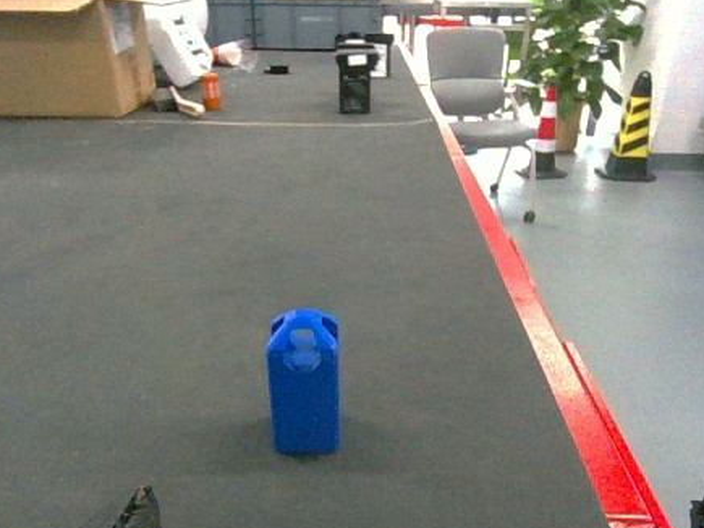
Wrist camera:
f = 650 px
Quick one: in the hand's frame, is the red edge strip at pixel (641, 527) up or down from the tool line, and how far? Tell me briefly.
The gripper should go 218 millimeters down.
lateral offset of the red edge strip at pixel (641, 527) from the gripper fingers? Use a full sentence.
Centering the tool tip on the red edge strip at pixel (641, 527) calls for a sideways translation of 158 millimeters right.
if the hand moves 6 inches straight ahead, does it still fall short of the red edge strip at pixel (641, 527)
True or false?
True
